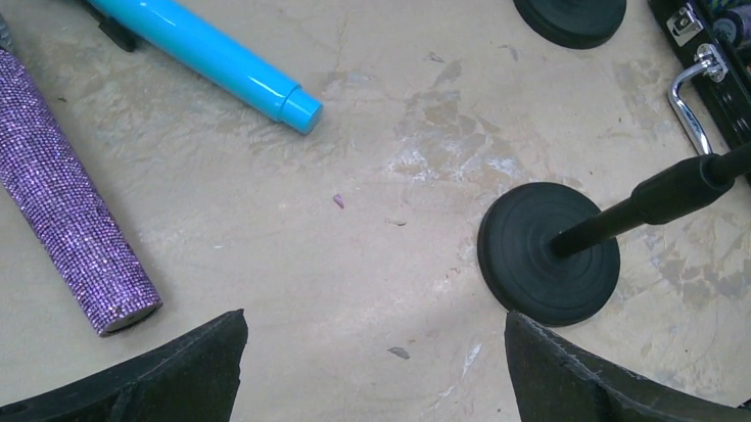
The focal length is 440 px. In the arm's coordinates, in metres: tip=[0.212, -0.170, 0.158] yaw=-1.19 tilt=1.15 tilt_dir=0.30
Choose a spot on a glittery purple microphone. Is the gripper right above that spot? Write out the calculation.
Glittery purple microphone: pixel (52, 193)
Spot straight below the gripper: (345, 352)
Offset right in the picture ~ -0.168 m
Offset up in the picture ~ 0.080 m
Picture right, in the arm's axes = (cos(yaw), sin(yaw)) = (cos(-1.19), sin(-1.19)) = (0.372, -0.928)
Picture up, in the arm's axes = (-sin(yaw), cos(yaw)) = (0.928, 0.372)
Move = offset right * picture right + offset up * picture up = -0.168 * (0.372, -0.928) + 0.080 * (0.928, 0.372) = (0.012, 0.186) m
New position = tip + move = (0.212, -0.170) + (0.012, 0.186) = (0.224, 0.016) m
Length of the move = sqrt(0.012**2 + 0.186**2) = 0.186 m
Lined up (within 0.02 m)? 0.186 >= 0.02, so no
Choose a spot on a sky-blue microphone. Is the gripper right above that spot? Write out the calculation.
Sky-blue microphone: pixel (204, 55)
Spot straight below the gripper: (345, 352)
Offset right in the picture ~ -0.103 m
Offset up in the picture ~ 0.190 m
Picture right, in the arm's axes = (cos(yaw), sin(yaw)) = (cos(-1.19), sin(-1.19)) = (0.372, -0.928)
Picture up, in the arm's axes = (-sin(yaw), cos(yaw)) = (0.928, 0.372)
Move = offset right * picture right + offset up * picture up = -0.103 * (0.372, -0.928) + 0.190 * (0.928, 0.372) = (0.138, 0.166) m
New position = tip + move = (0.212, -0.170) + (0.138, 0.166) = (0.350, -0.004) m
Length of the move = sqrt(0.138**2 + 0.166**2) = 0.216 m
Lined up (within 0.02 m)? 0.216 >= 0.02, so no
